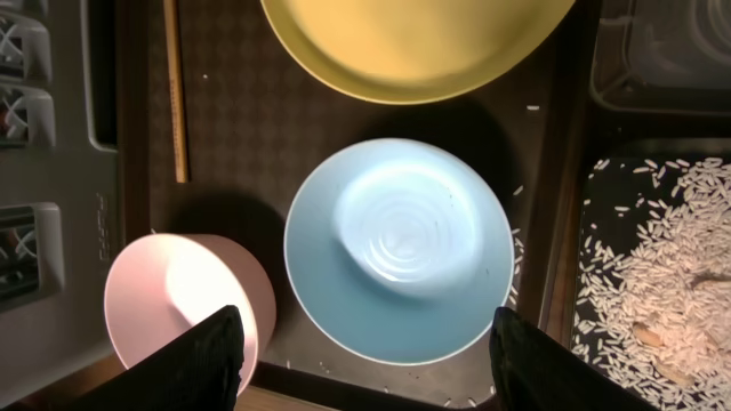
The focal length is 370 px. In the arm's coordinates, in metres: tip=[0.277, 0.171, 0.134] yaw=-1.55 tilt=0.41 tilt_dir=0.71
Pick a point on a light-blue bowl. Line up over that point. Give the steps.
Light-blue bowl: at (400, 239)
Spot straight below the gripper: (424, 235)
Offset right in the image ≈ -0.015 m
Offset up in the image ≈ -0.004 m
Image right, in the arm's axes = (cos(yaw), sin(yaw)) = (cos(-1.55), sin(-1.55)) = (0.021, -1.000)
Image up, in the arm's axes = (-sin(yaw), cos(yaw)) = (1.000, 0.021)
Move = offset right × image right + offset up × image up = -0.015 × (0.021, -1.000) + (-0.004) × (1.000, 0.021) = (-0.004, 0.015) m
Goal = tip + move = (0.277, 0.171) + (-0.004, 0.015) = (0.273, 0.186) m
Length of the move = √((-0.004)² + 0.015²) = 0.016 m
Already lined up (within 0.02 m)? 0.016 < 0.02, so yes
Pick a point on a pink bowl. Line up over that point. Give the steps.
Pink bowl: at (181, 275)
Spot straight below the gripper: (424, 235)
Offset right in the image ≈ -0.186 m
Offset up in the image ≈ -0.044 m
Image right, in the arm's axes = (cos(yaw), sin(yaw)) = (cos(-1.55), sin(-1.55)) = (0.021, -1.000)
Image up, in the arm's axes = (-sin(yaw), cos(yaw)) = (1.000, 0.021)
Move = offset right × image right + offset up × image up = -0.186 × (0.021, -1.000) + (-0.044) × (1.000, 0.021) = (-0.048, 0.185) m
Goal = tip + move = (0.277, 0.171) + (-0.048, 0.185) = (0.229, 0.356) m
Length of the move = √((-0.048)² + 0.185²) = 0.191 m
Already lined up (within 0.02 m)? 0.191 ≥ 0.02, so no
